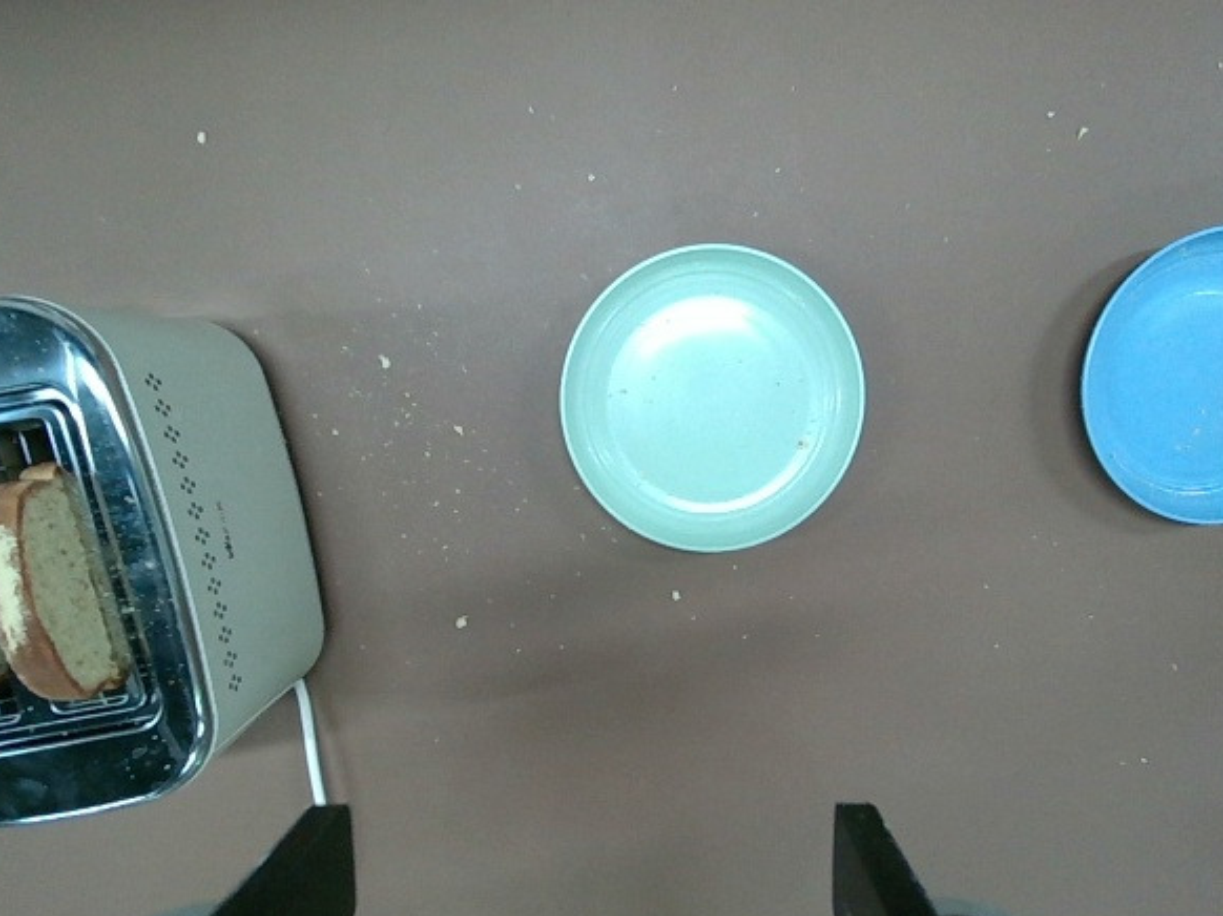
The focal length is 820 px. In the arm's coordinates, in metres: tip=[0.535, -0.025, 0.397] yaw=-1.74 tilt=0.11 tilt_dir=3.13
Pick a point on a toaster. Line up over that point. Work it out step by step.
Toaster: at (152, 408)
Spot straight below the gripper: (622, 497)
Offset right in the picture ~ -0.219 m
Offset up in the picture ~ 0.072 m
Picture right, in the arm's axes = (cos(yaw), sin(yaw)) = (cos(-1.74), sin(-1.74)) = (-0.168, -0.986)
Picture up, in the arm's axes = (-sin(yaw), cos(yaw)) = (0.986, -0.168)
Move = offset right * picture right + offset up * picture up = -0.219 * (-0.168, -0.986) + 0.072 * (0.986, -0.168) = (0.108, 0.204) m
Target = tip + move = (0.535, -0.025) + (0.108, 0.204) = (0.643, 0.179) m
Length of the move = sqrt(0.108**2 + 0.204**2) = 0.231 m
Lined up already (within 0.02 m)? 0.231 >= 0.02, so no
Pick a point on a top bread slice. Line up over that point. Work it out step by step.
Top bread slice: at (40, 572)
Spot straight below the gripper: (622, 497)
Offset right in the picture ~ -0.241 m
Offset up in the picture ~ 0.009 m (measured parallel to the ground, though from here the point appears below the landing spot)
Picture right, in the arm's axes = (cos(yaw), sin(yaw)) = (cos(-1.74), sin(-1.74)) = (-0.168, -0.986)
Picture up, in the arm's axes = (-sin(yaw), cos(yaw)) = (0.986, -0.168)
Move = offset right * picture right + offset up * picture up = -0.241 * (-0.168, -0.986) + 0.009 * (0.986, -0.168) = (0.049, 0.236) m
Target = tip + move = (0.535, -0.025) + (0.049, 0.236) = (0.584, 0.211) m
Length of the move = sqrt(0.049**2 + 0.236**2) = 0.241 m
Lined up already (within 0.02 m)? 0.241 >= 0.02, so no
